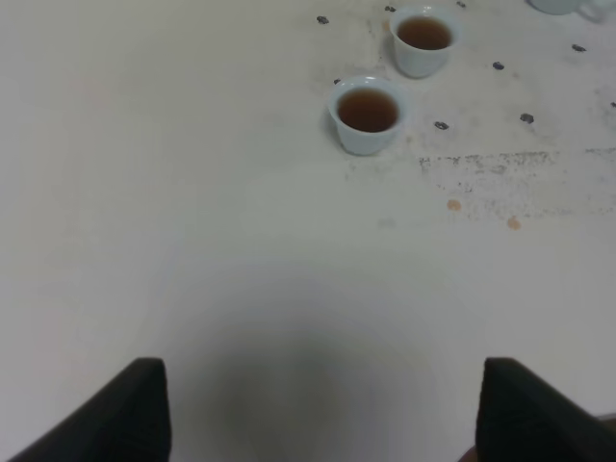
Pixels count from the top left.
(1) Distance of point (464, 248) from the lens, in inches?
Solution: 15.3 in.
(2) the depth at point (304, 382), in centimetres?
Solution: That's 33.3 cm.
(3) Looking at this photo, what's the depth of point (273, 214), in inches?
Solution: About 15.5 in from the camera.
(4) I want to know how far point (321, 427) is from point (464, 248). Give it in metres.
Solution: Around 0.151 m, point to point.
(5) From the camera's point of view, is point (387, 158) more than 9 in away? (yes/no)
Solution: Yes
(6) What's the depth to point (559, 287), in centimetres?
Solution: 37.6 cm.
